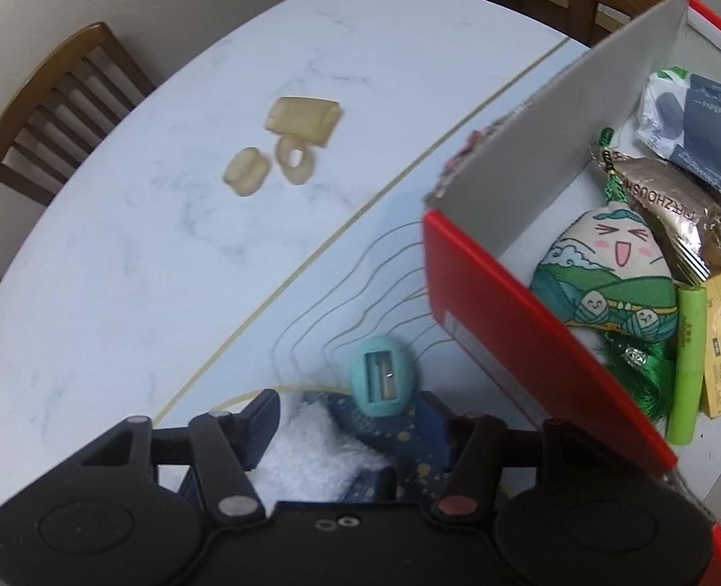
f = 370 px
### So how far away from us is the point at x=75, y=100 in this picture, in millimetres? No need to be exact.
633 mm.

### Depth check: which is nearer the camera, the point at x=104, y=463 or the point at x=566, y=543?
The point at x=566, y=543.

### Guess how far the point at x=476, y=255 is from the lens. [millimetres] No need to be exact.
72 mm.

